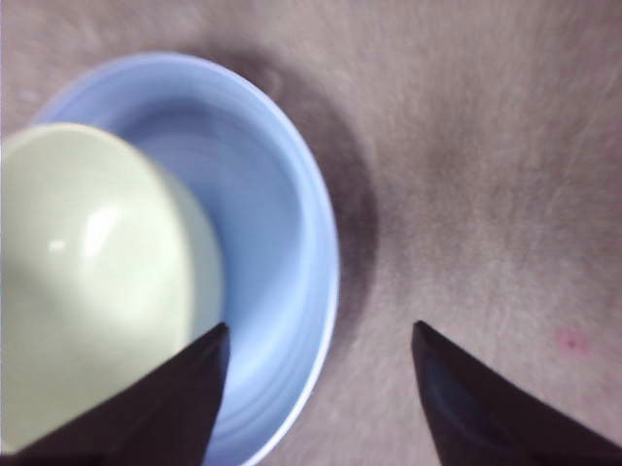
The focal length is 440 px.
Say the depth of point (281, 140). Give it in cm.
19.8
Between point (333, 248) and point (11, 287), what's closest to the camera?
point (333, 248)
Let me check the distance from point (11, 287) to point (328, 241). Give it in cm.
16.4
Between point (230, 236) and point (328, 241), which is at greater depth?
point (230, 236)
